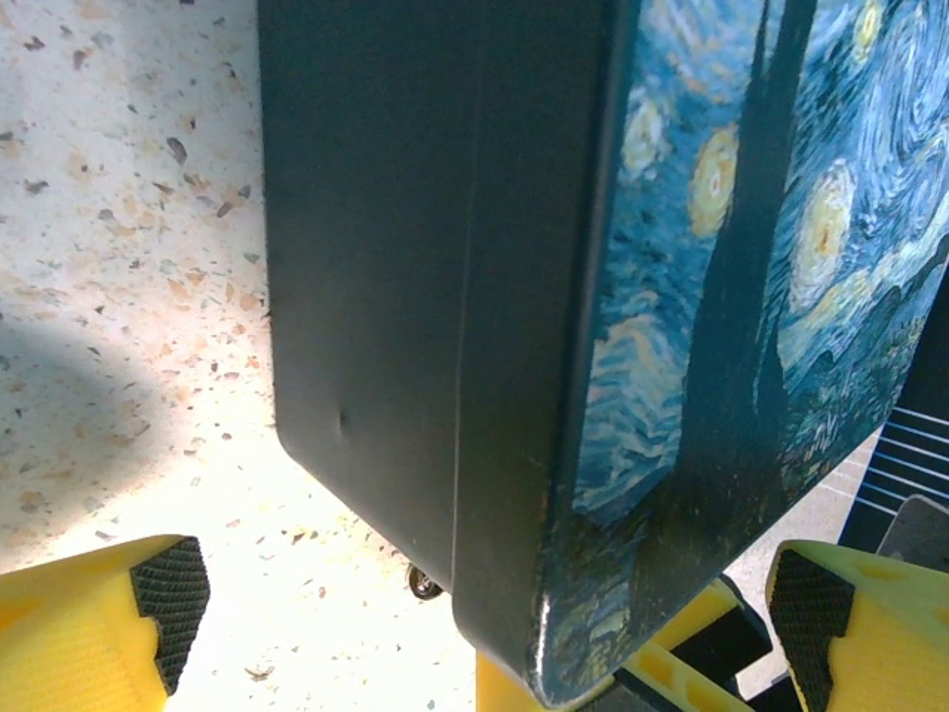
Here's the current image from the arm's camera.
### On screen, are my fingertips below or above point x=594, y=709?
above

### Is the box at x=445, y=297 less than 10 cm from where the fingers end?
yes

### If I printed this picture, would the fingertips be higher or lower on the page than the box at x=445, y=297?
lower

